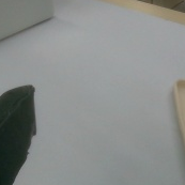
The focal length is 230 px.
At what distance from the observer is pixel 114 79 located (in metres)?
0.304

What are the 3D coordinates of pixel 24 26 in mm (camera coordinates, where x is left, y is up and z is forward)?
(120, 117, 406)

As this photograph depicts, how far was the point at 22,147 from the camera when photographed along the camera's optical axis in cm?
8.2

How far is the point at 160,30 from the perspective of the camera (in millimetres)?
396

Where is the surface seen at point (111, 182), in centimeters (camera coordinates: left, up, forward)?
(-1.7, -7.7, 20.2)

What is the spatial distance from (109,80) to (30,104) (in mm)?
218

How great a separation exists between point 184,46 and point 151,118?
6.47 inches

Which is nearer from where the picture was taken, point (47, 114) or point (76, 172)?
point (76, 172)

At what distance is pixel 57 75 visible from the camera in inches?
12.43

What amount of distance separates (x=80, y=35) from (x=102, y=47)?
0.054 m

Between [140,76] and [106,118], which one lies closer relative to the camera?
[106,118]

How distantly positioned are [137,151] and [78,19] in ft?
0.977

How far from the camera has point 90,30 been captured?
0.405 m

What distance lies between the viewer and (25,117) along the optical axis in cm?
8.4

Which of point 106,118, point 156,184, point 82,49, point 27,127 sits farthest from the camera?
point 82,49

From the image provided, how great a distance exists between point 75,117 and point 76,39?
0.173 meters

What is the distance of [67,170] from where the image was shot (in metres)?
0.212

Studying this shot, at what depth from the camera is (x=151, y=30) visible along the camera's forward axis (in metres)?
0.397

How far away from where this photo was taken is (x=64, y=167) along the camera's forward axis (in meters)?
0.215

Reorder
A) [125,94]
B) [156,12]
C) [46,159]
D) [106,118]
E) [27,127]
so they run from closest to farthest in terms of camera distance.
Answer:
[27,127]
[46,159]
[106,118]
[125,94]
[156,12]

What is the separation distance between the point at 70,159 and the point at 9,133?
0.157 m

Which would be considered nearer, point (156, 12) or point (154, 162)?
point (154, 162)

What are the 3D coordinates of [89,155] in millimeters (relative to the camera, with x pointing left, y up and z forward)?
(3, -59, 222)
